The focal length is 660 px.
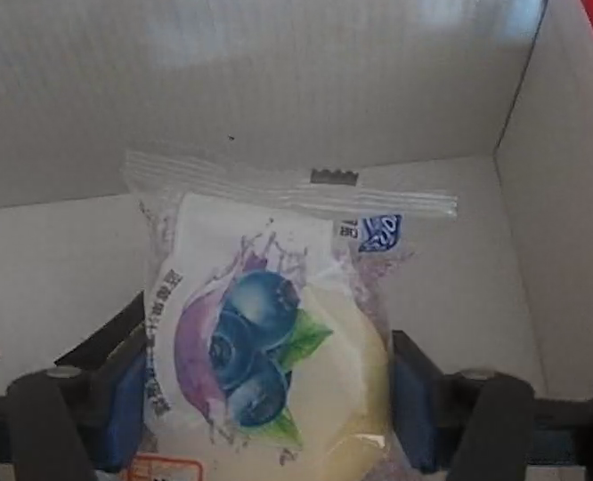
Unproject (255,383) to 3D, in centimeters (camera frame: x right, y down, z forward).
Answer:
(-0.8, 2.7, 12.1)

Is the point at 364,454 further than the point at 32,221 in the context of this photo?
No

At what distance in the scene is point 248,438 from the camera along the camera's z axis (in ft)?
0.389

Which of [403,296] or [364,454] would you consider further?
[403,296]

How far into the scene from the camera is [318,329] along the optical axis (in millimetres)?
123

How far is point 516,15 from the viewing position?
6.69 inches

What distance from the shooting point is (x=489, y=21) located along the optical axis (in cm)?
17.2

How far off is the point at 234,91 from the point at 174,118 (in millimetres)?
22

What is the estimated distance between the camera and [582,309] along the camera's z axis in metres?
0.167

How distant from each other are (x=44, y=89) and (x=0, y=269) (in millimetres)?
79

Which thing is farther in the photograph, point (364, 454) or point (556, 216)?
point (556, 216)

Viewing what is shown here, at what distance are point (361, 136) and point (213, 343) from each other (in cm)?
11.5

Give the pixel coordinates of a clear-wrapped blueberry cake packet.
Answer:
[270, 347]

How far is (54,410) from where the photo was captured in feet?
0.276

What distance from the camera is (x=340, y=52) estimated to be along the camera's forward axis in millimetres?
181

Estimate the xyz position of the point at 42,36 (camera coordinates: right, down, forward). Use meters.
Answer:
(-0.068, -0.054, 0.162)

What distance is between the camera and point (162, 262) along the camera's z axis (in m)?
0.133

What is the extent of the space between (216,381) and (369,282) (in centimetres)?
3.5

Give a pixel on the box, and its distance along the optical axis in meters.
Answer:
(110, 28), 0.164 meters
